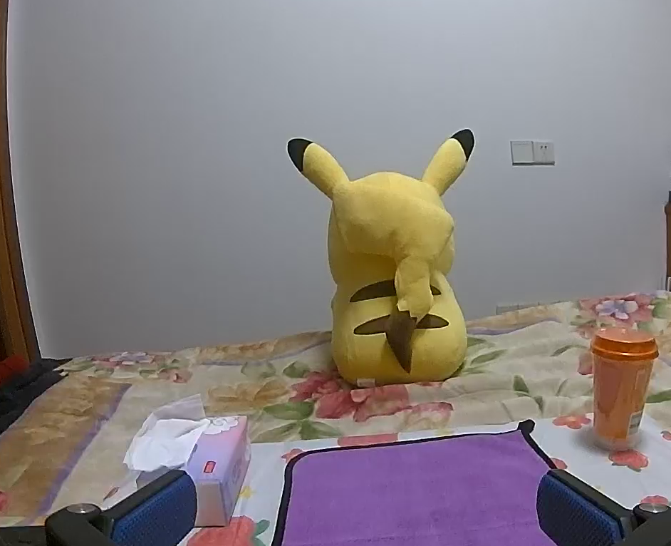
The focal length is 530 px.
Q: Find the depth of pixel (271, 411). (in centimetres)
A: 81.5 centimetres
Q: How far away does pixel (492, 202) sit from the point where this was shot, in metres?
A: 1.891 metres
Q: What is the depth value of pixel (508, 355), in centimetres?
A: 95.7 centimetres
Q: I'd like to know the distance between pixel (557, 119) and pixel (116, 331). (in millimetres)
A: 1867 millimetres
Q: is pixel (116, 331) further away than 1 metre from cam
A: yes
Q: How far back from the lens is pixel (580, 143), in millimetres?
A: 1853 millimetres
